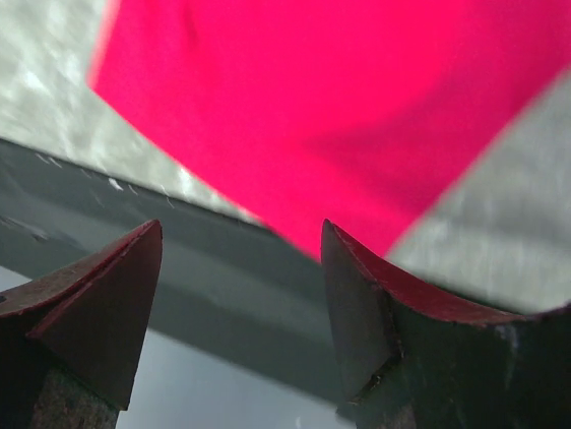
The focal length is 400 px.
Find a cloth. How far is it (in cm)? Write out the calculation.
Pixel: (328, 78)
Edges: (103, 98), (532, 98)
Span in the image = 532 - 103 = 429 px
Actual span ≈ 22.2 cm
Distance from the camera = focal length × actual span / span in the image = 400 × 22.2 / 429 = 20.7 cm
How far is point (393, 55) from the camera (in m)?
0.177
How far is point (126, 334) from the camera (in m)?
0.110
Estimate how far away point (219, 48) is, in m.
0.204
